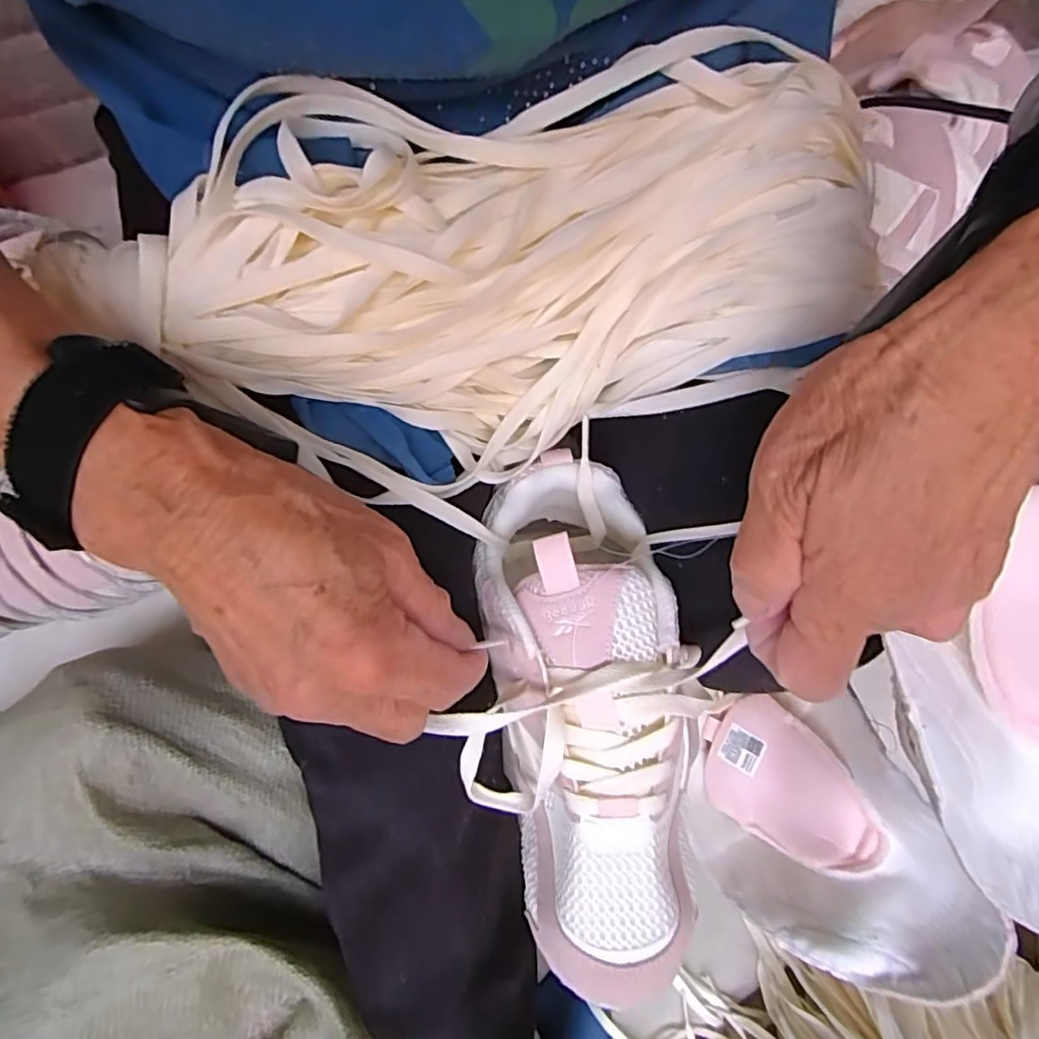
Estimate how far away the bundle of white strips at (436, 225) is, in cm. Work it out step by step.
Endpoints: (84, 288), (868, 198)
Real size ~ 32.8 cm
Size in the image = sqrt((868 - 84)**2 + (288 - 198)**2) = 789 px
Focal length ~ 630 px
Distance = focal length * real size / size in the image = 630 * 32.8 / 789 = 26.2 cm
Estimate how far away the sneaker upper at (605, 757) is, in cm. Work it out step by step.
Endpoints: (559, 462), (644, 1002)
Real size ~ 23.9 cm
Size in the image = sqrt((644 - 559)**2 + (1002 - 462)**2) = 547 px
Distance = focal length * real size / size in the image = 630 * 23.9 / 547 = 27.5 cm
